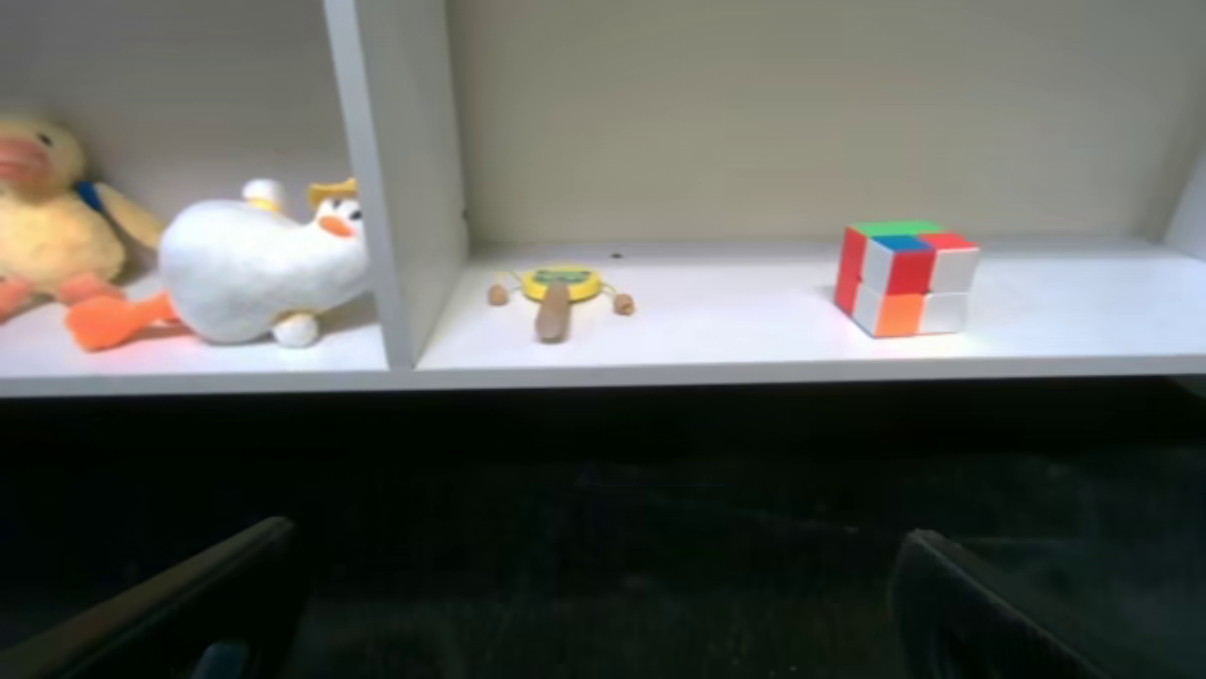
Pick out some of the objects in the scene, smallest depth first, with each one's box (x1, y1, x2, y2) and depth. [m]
1. white duck plush toy: [66, 179, 367, 351], 0.312 m
2. colorful puzzle cube: [835, 223, 980, 338], 0.316 m
3. yellow duck plush toy: [0, 119, 164, 324], 0.371 m
4. yellow rattle drum: [488, 266, 635, 343], 0.376 m

